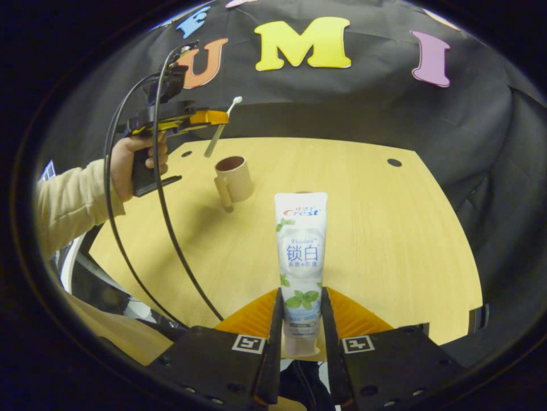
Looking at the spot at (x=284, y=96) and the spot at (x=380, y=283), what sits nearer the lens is the spot at (x=380, y=283).
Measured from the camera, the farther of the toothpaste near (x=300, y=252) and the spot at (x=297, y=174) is the spot at (x=297, y=174).
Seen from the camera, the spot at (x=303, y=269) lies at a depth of 11.2 centimeters.
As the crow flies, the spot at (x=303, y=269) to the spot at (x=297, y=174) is 42.1 centimeters.
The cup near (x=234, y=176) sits 41.0 centimeters from the camera.
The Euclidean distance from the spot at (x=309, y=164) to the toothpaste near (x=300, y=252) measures 46.9 centimeters.
